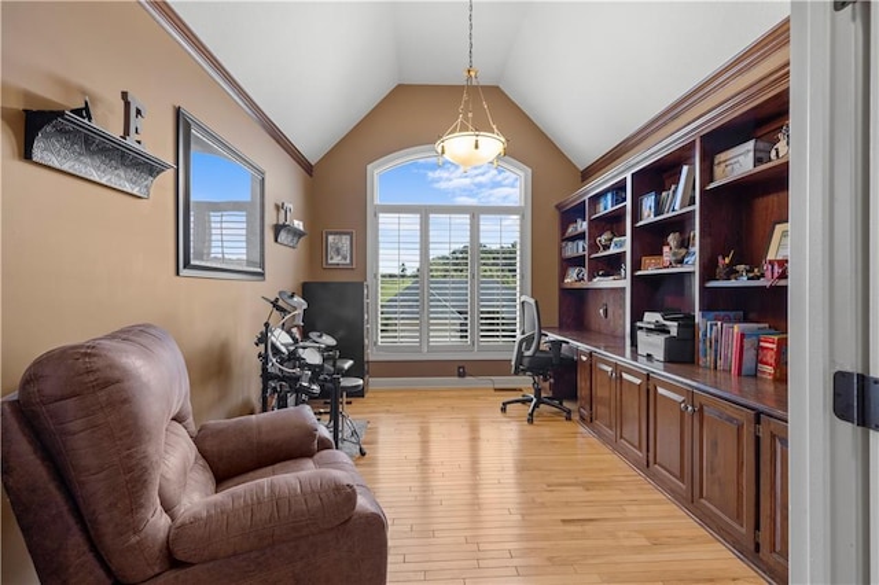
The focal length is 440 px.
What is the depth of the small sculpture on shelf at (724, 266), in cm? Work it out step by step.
Edges: (730, 250), (724, 279)
True span ≈ 18.7 cm
Span in the image = √((730 − 724)² + (279 − 250)²) = 30 px
Distance = focal length × true span / span in the image = 440 × 18.7 / 30 = 274.3 cm
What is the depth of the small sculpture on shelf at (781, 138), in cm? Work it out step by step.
Edges: (784, 123), (782, 158)
True span ≈ 18.8 cm
Span in the image = √((784 − 782)² + (158 − 123)²) = 35 px
Distance = focal length × true span / span in the image = 440 × 18.8 / 35 = 236.3 cm
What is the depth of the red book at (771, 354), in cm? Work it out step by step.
Edges: (773, 333), (772, 380)
True span ≈ 24.5 cm
Span in the image = √((773 − 772)² + (380 − 333)²) = 47 px
Distance = focal length × true span / span in the image = 440 × 24.5 / 47 = 229.4 cm
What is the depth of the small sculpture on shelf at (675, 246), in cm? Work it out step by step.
Edges: (675, 231), (675, 265)
True span ≈ 25.0 cm
Span in the image = 265 − 231 = 34 px
Distance = focal length × true span / span in the image = 440 × 25.0 / 34 = 323.5 cm
